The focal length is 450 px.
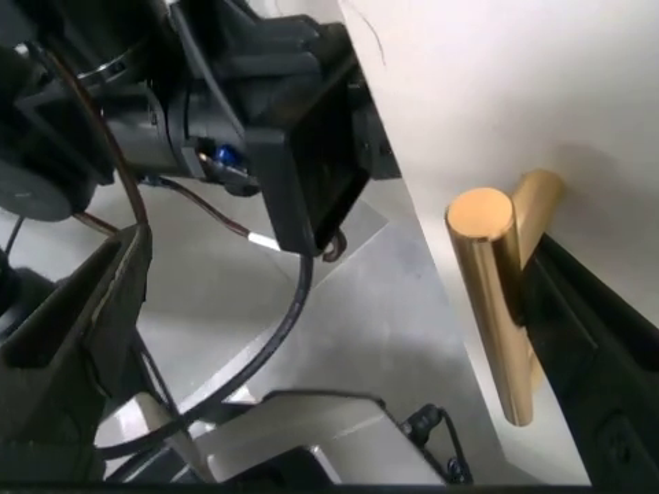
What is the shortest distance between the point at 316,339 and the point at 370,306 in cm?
12.5

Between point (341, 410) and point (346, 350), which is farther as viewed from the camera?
point (346, 350)

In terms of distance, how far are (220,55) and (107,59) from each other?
5.7 centimetres

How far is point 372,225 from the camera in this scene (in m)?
0.92

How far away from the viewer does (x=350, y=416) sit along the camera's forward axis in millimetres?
548

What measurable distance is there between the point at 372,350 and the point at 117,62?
0.70 meters

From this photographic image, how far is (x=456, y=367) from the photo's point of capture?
751 mm

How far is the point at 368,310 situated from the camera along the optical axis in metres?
0.86

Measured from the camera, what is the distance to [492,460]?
2.233ft

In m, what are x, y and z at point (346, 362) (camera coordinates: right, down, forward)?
(0.031, 0.214, 0.837)

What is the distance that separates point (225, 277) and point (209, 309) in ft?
0.23

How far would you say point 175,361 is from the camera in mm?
869

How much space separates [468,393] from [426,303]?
164mm

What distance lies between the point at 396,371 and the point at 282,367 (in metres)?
0.23

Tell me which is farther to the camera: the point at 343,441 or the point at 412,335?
the point at 412,335

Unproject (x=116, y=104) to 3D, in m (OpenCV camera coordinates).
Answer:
(-0.111, -0.074, 0.224)

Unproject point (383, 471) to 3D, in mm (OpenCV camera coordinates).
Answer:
(60, 250, 506)

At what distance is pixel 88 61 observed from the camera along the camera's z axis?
0.658ft

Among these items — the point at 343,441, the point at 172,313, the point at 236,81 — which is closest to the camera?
the point at 236,81

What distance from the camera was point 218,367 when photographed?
94.9cm

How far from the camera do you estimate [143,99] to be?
0.22 meters

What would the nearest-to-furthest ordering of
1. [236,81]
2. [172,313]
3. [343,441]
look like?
[236,81], [343,441], [172,313]

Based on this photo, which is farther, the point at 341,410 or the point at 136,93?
the point at 341,410
